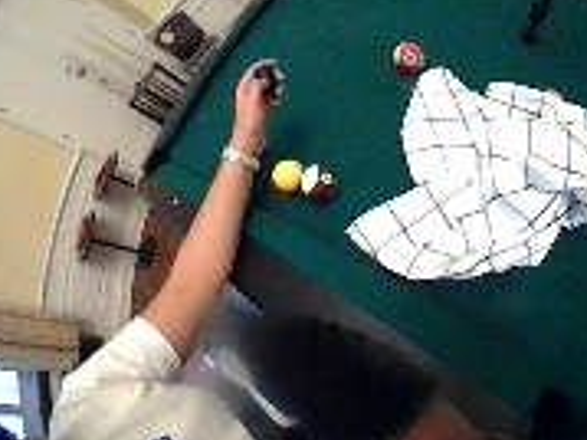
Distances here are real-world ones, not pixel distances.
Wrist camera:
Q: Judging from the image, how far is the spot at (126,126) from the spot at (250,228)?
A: 2.662 metres
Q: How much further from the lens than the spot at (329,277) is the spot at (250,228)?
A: 0.114 metres
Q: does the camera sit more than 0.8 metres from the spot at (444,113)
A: no
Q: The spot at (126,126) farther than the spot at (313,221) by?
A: 1.840 metres
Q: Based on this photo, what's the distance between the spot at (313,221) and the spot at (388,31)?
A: 0.488 metres
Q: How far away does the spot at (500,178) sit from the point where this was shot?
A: 0.258 metres
